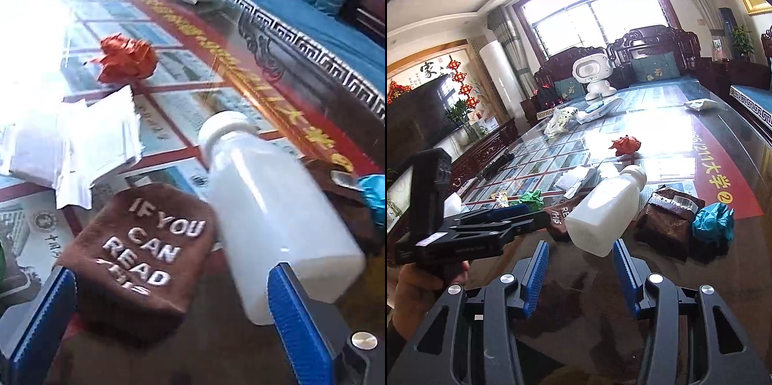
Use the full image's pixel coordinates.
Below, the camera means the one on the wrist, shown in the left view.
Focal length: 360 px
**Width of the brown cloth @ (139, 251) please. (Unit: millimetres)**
61 millimetres

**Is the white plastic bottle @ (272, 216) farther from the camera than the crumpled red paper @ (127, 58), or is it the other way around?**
the crumpled red paper

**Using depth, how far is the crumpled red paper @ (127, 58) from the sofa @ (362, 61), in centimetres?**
95.5 centimetres

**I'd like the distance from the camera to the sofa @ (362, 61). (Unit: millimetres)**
946 millimetres

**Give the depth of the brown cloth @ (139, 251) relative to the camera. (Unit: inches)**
6.8 inches

